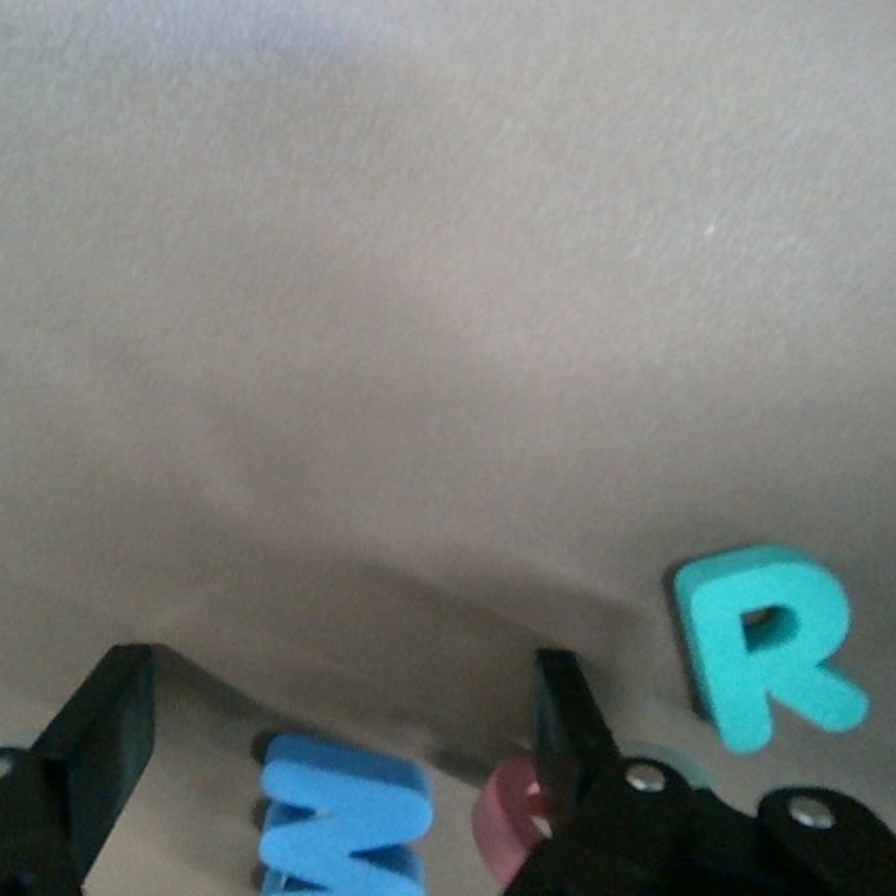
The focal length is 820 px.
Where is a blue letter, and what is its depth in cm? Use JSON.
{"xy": [774, 657], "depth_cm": 13.7}
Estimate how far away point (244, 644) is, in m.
0.148
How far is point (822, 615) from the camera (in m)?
0.135
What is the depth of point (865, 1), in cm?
12.0
